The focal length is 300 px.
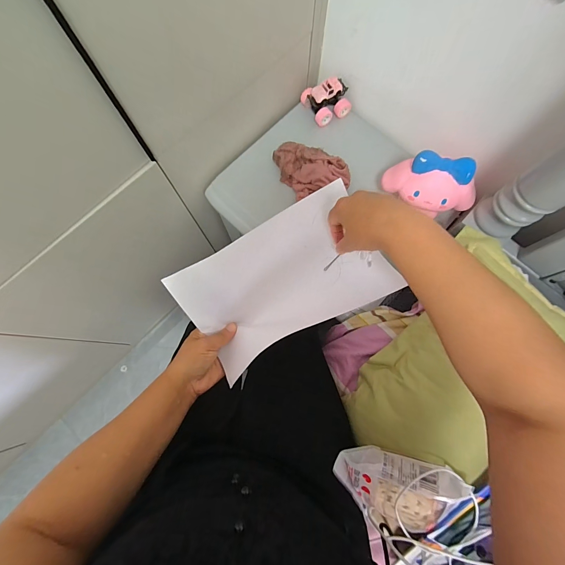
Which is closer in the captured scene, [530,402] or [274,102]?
[530,402]

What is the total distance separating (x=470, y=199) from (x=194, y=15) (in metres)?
0.556

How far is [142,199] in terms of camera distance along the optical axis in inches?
27.62

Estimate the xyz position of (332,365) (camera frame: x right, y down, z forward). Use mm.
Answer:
(95, 157, 564)

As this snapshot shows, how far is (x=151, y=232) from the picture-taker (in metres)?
0.795

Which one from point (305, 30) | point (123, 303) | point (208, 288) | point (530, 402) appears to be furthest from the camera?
point (123, 303)

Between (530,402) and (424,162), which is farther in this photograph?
(424,162)

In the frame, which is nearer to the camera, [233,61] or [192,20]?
[192,20]

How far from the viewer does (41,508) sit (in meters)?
0.292

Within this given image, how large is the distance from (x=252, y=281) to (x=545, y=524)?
0.356 metres

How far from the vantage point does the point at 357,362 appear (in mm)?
533

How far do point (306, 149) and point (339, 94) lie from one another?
0.139 metres

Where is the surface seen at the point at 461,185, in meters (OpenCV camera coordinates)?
(0.320, -0.174, 0.531)

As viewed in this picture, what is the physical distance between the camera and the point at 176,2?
0.401 meters

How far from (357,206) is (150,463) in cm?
40.1

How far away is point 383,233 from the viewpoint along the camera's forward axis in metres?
0.312

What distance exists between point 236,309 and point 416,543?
0.430 meters

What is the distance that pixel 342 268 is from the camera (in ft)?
1.475

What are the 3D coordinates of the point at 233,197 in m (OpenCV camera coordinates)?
(-0.112, -0.193, 0.670)

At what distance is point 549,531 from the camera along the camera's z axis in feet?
0.542

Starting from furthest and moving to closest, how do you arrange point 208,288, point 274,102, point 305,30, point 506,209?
point 274,102
point 305,30
point 506,209
point 208,288

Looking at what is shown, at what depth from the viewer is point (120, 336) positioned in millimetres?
975

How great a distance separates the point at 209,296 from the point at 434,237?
287mm
